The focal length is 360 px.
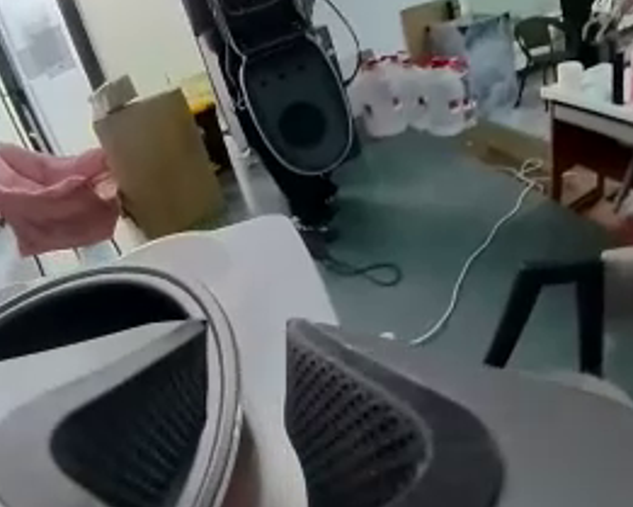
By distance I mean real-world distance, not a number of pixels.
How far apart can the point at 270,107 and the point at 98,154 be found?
136.9 cm

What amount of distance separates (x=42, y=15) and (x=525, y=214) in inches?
143.96

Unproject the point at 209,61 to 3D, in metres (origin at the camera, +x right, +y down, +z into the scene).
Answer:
(-0.831, -1.506, 2.553)

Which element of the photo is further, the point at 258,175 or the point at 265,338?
the point at 258,175

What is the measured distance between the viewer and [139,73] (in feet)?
8.521

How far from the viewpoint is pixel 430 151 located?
2.173 meters

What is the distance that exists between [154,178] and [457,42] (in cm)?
242.2

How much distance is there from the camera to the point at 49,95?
2.460 m

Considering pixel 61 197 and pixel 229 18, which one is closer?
pixel 229 18

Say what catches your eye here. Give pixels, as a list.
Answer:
- loose cable [466,268]

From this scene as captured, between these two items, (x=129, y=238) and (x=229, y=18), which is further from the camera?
(x=129, y=238)

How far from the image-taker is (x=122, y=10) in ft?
7.446

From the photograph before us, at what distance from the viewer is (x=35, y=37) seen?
214.4cm

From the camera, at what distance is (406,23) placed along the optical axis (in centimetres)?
266.2

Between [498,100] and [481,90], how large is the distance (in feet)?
0.759

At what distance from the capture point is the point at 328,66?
1151mm

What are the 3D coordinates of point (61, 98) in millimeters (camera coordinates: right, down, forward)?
(-2212, -1253, 2503)

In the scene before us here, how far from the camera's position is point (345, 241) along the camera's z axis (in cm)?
169.3
